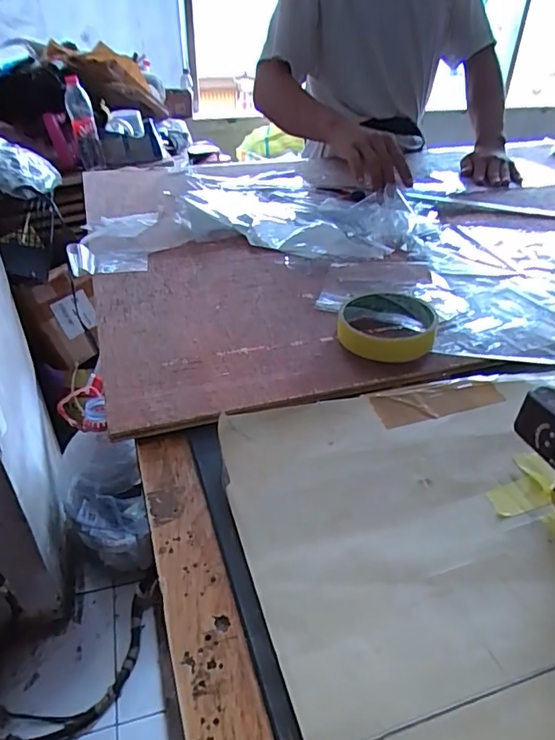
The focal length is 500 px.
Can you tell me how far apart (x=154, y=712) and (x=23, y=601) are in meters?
0.346

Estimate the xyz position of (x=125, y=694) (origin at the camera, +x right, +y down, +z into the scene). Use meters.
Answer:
(-0.306, 0.654, 1.014)

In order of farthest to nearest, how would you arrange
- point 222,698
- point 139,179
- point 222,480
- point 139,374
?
1. point 139,179
2. point 139,374
3. point 222,480
4. point 222,698

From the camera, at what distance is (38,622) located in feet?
3.623

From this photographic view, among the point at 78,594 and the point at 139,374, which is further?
the point at 78,594

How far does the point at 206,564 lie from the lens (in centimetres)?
27.3

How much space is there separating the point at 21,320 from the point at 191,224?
2.289 ft

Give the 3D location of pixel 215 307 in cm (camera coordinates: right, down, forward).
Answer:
(-6.0, -6.0, 48.9)

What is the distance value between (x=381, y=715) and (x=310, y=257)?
0.476 m

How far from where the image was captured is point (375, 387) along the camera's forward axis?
1.263 feet

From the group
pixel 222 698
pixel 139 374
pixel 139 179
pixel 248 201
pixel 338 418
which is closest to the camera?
pixel 222 698

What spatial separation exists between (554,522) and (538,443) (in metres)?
0.049

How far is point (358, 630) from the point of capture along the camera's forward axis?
0.791 feet

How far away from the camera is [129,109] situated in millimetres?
1356

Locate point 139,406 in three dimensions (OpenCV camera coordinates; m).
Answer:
(-0.097, 0.026, 0.356)

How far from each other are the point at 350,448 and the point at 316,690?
14.6cm

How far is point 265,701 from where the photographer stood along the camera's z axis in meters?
0.219

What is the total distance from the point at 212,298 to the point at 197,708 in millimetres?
362

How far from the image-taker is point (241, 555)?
0.276 m

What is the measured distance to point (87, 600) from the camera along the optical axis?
1.178m

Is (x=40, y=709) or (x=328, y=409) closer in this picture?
(x=328, y=409)

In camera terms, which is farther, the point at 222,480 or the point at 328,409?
the point at 328,409

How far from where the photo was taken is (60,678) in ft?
3.396
